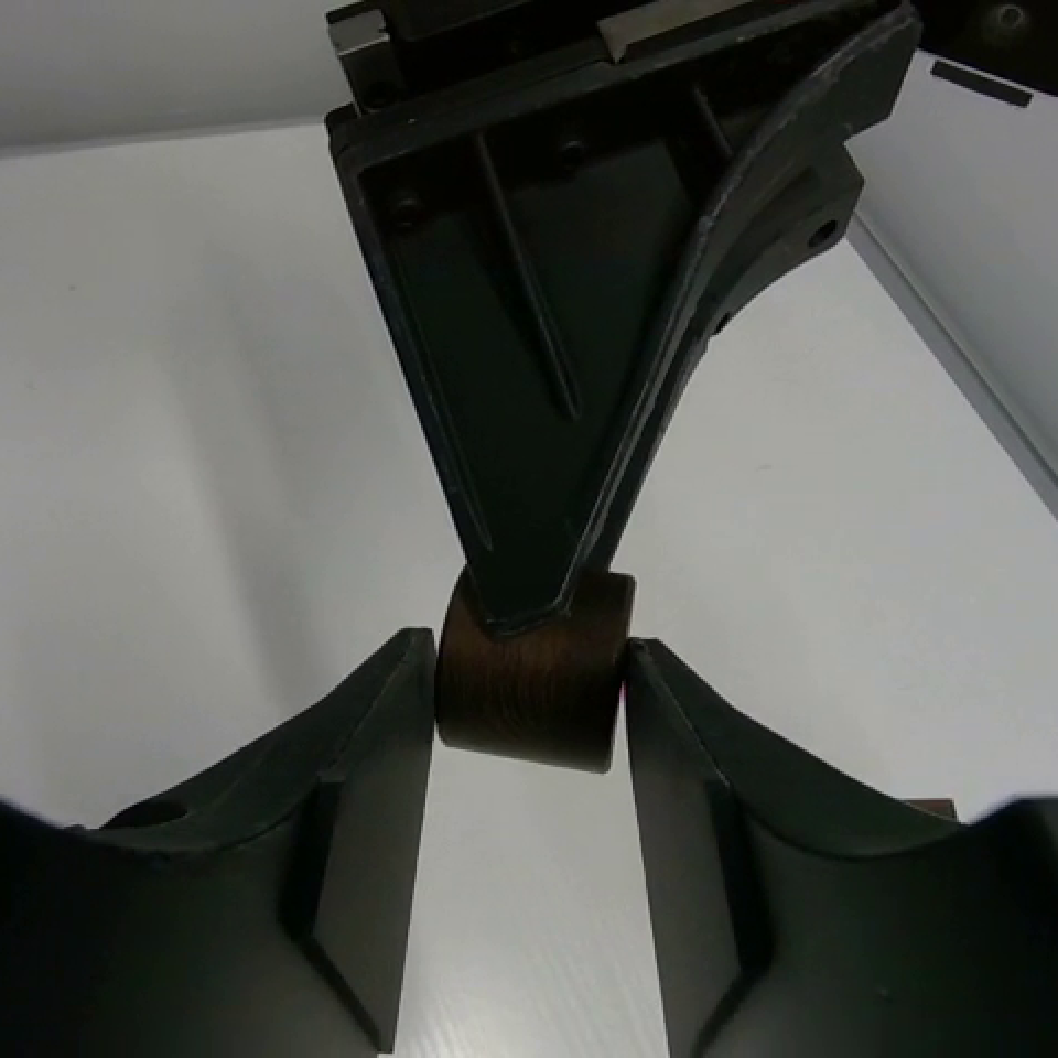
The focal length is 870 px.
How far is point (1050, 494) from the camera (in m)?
0.584
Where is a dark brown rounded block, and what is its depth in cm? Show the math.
Location: (534, 695)
Opposite edges: (442, 650), (621, 674)
Size in pixels = √((621 - 442)² + (674 - 650)²) = 181 px
Physical size ≈ 2.9 cm
Depth = focal length × physical size / size in pixels = 870 × 2.9 / 181 = 13.9 cm
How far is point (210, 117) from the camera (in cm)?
64.9
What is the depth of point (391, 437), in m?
0.477
